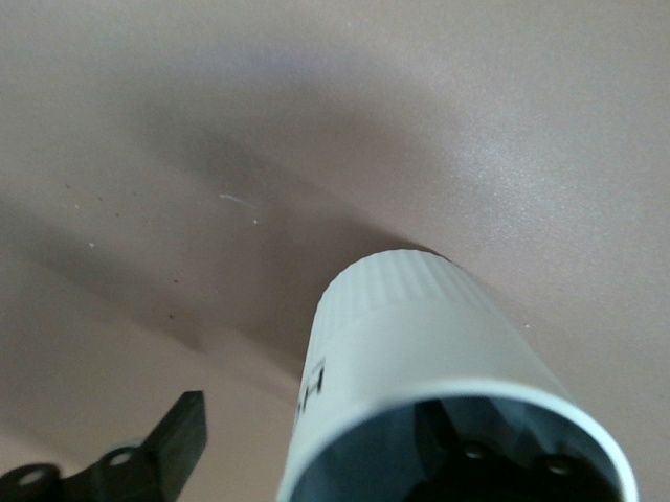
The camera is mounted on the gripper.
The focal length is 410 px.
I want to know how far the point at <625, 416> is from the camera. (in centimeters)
It's 17.9 cm away.

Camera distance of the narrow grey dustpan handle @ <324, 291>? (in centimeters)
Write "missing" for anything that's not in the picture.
missing

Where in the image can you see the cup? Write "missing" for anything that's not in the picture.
<440, 387>

